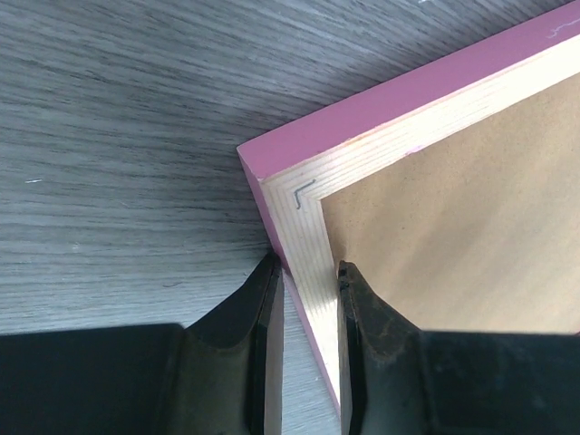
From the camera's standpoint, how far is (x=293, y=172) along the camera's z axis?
0.107 m

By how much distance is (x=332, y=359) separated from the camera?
187 mm

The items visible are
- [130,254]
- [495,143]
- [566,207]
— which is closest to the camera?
[130,254]

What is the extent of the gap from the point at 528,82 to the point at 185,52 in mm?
111

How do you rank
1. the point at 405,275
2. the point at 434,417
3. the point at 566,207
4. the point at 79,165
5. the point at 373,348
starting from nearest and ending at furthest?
the point at 434,417
the point at 373,348
the point at 79,165
the point at 405,275
the point at 566,207

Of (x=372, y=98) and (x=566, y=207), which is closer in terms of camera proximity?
(x=372, y=98)

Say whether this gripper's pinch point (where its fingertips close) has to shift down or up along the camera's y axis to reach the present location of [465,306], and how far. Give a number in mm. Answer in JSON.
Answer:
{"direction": "down", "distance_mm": 38}

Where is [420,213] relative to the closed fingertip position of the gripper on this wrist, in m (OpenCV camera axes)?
(0.046, -0.020, 0.010)

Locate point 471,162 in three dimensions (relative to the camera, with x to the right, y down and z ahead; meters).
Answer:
(0.074, -0.022, 0.153)

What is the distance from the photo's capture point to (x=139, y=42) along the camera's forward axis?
90 millimetres

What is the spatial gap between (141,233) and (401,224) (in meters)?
0.097

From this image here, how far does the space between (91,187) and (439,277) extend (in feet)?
0.548

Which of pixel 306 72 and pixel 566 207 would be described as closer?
pixel 306 72

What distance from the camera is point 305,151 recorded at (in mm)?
108

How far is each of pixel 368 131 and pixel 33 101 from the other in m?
0.080

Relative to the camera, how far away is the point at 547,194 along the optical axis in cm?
19.7

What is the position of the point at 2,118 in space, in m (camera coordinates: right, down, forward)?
(-0.061, -0.021, 0.088)

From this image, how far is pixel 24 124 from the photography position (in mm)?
90

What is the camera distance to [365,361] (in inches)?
2.80

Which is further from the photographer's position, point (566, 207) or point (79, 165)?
point (566, 207)

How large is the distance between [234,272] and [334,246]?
3.9 cm

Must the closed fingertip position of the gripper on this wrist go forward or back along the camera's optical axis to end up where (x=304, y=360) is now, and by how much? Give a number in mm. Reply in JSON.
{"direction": "forward", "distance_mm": 59}

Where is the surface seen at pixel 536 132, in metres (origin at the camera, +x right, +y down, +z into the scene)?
(0.106, -0.036, 0.159)

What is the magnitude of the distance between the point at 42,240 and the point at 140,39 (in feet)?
0.194

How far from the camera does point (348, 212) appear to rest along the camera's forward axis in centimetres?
13.9

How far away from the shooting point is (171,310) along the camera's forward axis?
0.144 meters

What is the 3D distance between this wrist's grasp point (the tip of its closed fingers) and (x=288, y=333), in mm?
52
